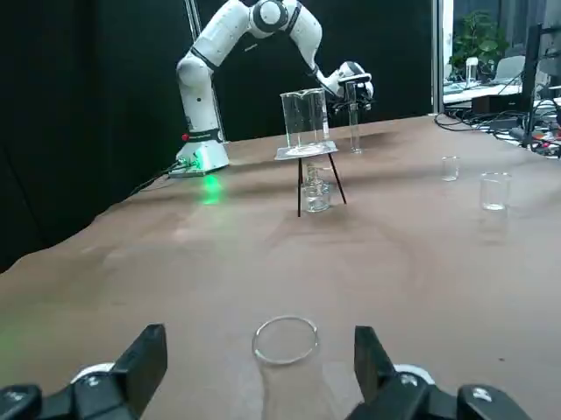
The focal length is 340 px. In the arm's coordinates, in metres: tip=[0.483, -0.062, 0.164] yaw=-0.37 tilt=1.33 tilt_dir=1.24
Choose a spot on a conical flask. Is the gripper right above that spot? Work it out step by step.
Conical flask: pixel (286, 349)
Spot straight below the gripper: below the image
Error right in the image ≈ -0.012 m
Error up in the image ≈ 0.166 m
Image right, in the arm's axes = (cos(yaw), sin(yaw)) = (cos(-0.37), sin(-0.37)) = (0.932, -0.362)
Image up, in the arm's axes = (-sin(yaw), cos(yaw)) = (0.362, 0.932)
Move = error right × image right + error up × image up = -0.012 × (0.932, -0.362) + 0.166 × (0.362, 0.932) = (0.049, 0.159) m
Target = tip + move = (0.483, -0.062) + (0.049, 0.159) = (0.532, 0.097) m
Distance to move = √(0.049² + 0.159²) = 0.166 m
Lined up (within 0.02 m)? 0.166 ≥ 0.02, so no
